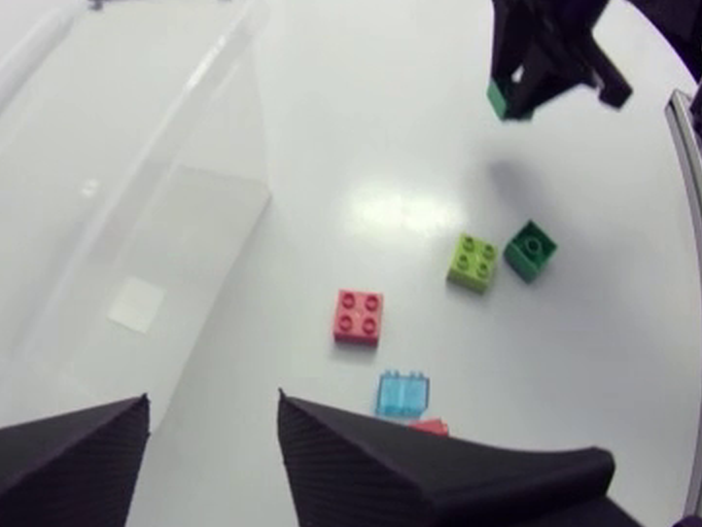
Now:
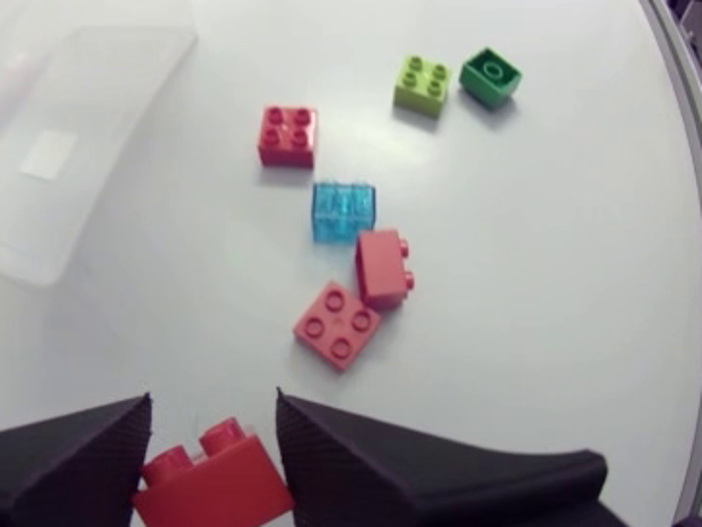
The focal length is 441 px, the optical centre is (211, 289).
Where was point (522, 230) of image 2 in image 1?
[542, 395]
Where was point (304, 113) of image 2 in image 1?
[373, 299]
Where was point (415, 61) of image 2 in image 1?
[467, 241]
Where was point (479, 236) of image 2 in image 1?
[507, 403]
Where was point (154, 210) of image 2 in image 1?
[241, 375]
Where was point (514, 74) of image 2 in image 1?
[552, 247]
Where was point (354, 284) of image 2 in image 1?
hidden
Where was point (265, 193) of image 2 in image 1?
[336, 367]
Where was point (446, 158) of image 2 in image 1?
[486, 334]
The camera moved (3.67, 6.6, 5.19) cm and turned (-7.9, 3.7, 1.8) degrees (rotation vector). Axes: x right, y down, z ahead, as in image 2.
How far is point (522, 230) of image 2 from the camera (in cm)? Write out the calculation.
Match in image 1: (542, 395)
Lens distortion: too large to triangulate
Estimated depth ≈ 20.5 cm
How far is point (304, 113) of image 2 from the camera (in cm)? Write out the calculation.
Match in image 1: (373, 299)
Lens distortion: too large to triangulate
Estimated depth ≈ 23.6 cm
